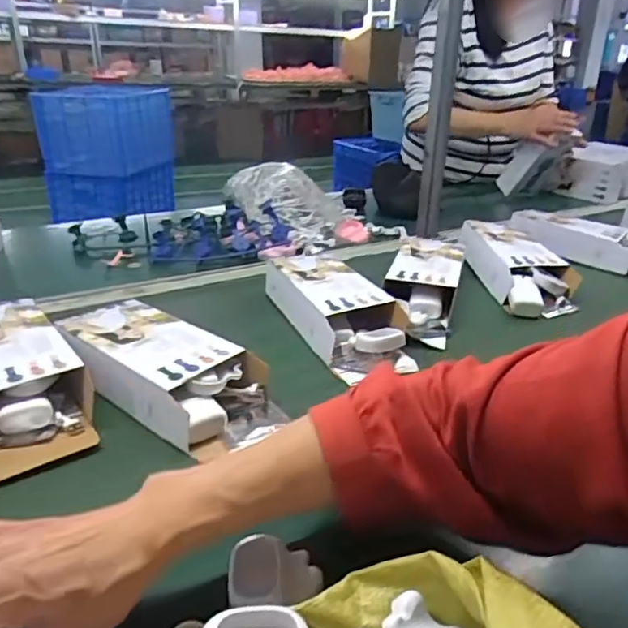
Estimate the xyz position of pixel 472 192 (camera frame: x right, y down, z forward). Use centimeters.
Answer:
(41.9, -32.0, 149.7)

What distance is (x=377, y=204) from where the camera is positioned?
48.87 inches

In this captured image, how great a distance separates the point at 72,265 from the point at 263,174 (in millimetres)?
380

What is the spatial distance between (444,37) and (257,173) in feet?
1.318

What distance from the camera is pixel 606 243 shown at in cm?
93.9

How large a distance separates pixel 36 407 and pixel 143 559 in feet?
0.870

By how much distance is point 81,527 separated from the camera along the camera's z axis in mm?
333

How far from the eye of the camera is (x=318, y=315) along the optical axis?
68.7cm

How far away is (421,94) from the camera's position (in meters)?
1.304

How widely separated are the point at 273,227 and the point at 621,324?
0.724 m

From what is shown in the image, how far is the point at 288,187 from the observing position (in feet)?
3.319

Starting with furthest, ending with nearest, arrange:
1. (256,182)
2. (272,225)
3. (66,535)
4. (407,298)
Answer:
1. (256,182)
2. (272,225)
3. (407,298)
4. (66,535)

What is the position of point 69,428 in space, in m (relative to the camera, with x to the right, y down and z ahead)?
(-0.221, 0.104, 0.531)

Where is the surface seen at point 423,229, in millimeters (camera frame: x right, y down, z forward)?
(208, -160, 1072)

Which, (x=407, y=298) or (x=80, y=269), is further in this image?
(x=80, y=269)

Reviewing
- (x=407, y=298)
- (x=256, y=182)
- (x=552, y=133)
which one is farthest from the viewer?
(x=552, y=133)

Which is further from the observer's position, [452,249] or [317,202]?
[317,202]

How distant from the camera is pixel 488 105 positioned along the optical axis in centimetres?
136.0

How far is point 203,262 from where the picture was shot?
89.9cm

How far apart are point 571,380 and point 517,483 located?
7.8 centimetres

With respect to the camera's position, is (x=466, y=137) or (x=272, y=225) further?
(x=466, y=137)

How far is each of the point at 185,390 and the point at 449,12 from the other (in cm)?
74.9

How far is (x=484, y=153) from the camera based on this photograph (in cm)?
146.4
